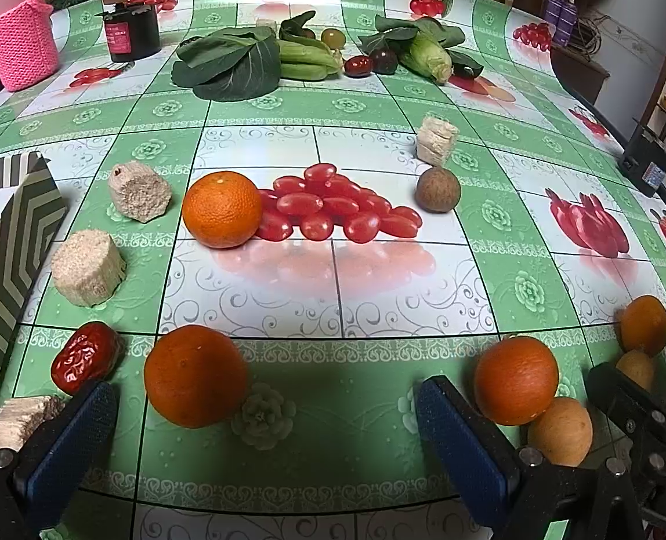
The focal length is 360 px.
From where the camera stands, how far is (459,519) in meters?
0.09

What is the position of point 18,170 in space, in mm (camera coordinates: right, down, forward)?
(-154, -53, 122)

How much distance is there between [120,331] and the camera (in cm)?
11.4

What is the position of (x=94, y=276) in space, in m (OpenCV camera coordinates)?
(-0.084, 0.002, 0.107)

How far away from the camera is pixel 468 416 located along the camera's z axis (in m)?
0.09

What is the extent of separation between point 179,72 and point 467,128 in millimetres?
230

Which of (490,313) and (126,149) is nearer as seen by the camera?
(490,313)

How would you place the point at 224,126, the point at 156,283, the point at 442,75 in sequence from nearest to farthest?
1. the point at 156,283
2. the point at 224,126
3. the point at 442,75

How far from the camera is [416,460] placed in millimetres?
103

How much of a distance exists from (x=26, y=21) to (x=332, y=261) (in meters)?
0.39

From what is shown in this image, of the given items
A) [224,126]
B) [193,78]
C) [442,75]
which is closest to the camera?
[224,126]

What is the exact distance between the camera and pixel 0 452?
48 mm

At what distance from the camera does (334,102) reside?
234 mm

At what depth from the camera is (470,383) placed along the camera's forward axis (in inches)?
4.84

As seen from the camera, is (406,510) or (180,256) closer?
(406,510)

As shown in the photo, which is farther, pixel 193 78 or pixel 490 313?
pixel 193 78

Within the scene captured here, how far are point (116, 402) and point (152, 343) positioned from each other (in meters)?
0.03

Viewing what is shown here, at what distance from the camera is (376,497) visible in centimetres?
9.4

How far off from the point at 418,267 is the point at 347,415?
0.233 ft

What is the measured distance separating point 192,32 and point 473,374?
440mm

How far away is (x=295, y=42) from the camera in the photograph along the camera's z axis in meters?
0.26

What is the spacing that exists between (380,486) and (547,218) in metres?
0.18

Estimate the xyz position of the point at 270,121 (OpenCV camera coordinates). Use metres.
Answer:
(-0.036, -0.093, 0.208)
